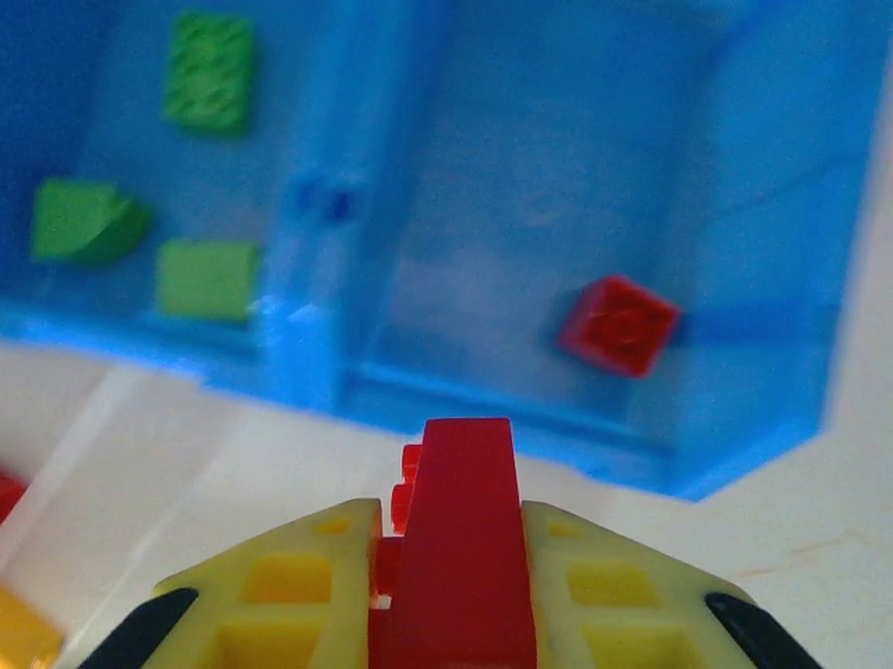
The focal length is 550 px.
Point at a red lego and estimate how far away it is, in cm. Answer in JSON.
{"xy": [618, 328], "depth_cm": 22.3}
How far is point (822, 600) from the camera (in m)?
0.27
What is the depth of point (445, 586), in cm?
6.5
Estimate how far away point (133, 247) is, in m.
0.25
